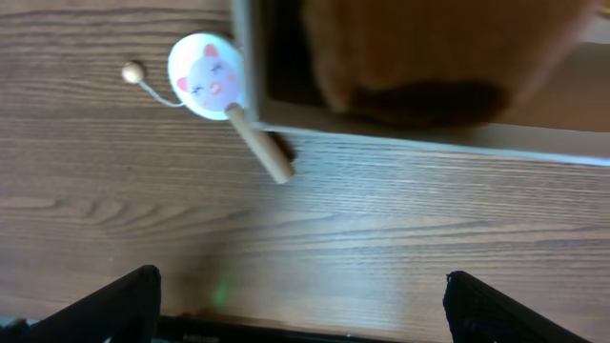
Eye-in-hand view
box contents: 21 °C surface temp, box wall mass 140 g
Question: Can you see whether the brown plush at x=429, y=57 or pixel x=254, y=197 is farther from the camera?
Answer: pixel x=254, y=197

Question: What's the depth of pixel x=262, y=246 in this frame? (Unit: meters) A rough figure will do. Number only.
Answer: 0.28

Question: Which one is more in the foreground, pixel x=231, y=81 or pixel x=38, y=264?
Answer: pixel x=231, y=81

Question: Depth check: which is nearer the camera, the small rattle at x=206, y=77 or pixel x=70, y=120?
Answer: small rattle at x=206, y=77

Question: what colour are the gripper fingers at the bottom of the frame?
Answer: black

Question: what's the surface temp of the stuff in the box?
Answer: The surface temp of the box contents is 21 °C.

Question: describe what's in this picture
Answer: A wrist-camera view of a wood-grain surface with a small hand drum with an animal face lying beside a pale open box that holds something brown and fuzzy, with two dark gripper fingers at the bottom edge.

